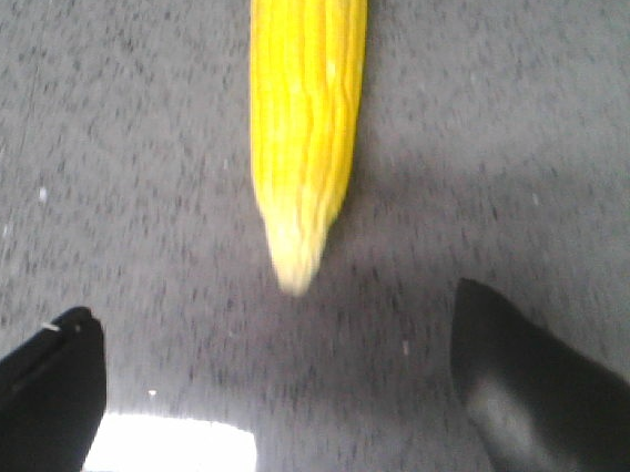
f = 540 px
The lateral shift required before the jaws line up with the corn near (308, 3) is 0.4 in to the right.
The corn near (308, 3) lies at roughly 8.6 in from the camera.
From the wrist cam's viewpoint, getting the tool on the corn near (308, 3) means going up.
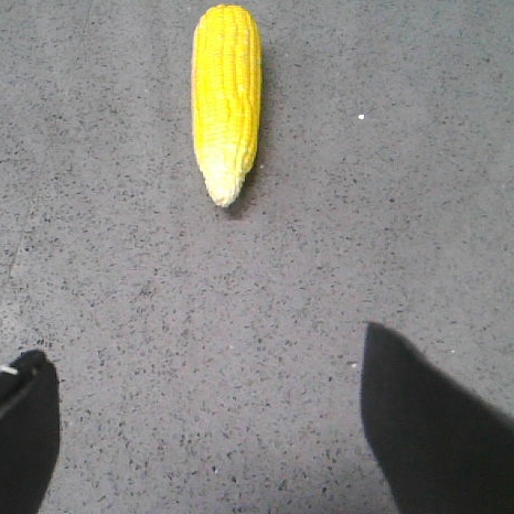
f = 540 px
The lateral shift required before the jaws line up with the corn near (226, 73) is 0.4 in to the right.
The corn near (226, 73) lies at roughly 14.4 in from the camera.
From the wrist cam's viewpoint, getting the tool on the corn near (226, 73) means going up.
